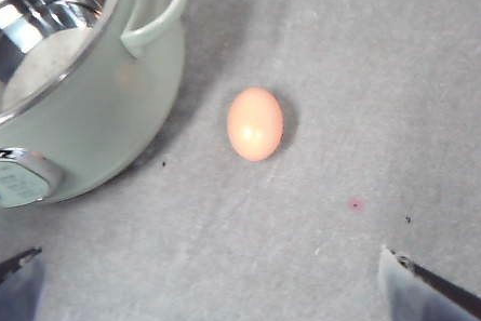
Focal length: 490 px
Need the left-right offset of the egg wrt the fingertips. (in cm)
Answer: right 2.4 centimeters
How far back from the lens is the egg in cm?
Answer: roughly 35.8 centimeters
